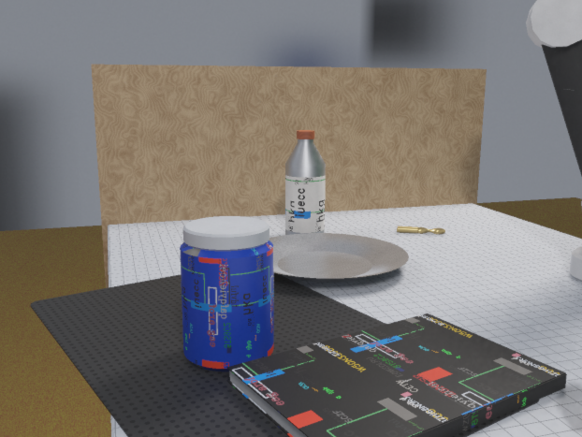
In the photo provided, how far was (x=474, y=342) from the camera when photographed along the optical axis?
0.58 metres

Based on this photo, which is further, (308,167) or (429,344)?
(308,167)

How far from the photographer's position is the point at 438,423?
17.34 inches

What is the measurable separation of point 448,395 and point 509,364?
0.09 meters

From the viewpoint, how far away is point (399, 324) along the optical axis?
0.62 m

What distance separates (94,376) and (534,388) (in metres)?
0.38

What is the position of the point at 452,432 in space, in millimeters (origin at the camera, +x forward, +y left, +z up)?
(448, -119, -158)

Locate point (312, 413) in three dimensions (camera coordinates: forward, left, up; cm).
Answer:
(45.4, -1.6, -14.6)

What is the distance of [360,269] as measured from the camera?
839 mm

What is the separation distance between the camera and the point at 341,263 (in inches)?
34.22

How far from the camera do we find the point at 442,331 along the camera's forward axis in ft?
1.98

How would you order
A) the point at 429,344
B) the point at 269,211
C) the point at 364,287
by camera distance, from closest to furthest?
the point at 429,344
the point at 364,287
the point at 269,211

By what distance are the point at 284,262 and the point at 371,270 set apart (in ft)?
0.41

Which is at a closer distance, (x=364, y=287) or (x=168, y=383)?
(x=168, y=383)

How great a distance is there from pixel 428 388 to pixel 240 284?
0.18 m

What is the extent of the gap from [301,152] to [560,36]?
41.7 cm

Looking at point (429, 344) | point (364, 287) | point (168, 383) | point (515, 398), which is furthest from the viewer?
point (364, 287)

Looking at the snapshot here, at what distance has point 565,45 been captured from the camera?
29.32 inches

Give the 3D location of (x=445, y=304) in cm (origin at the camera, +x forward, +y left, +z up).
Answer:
(72.4, -18.5, -10.3)

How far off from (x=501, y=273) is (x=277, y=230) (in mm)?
404

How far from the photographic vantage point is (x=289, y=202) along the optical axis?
1.01m

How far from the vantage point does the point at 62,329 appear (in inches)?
25.21
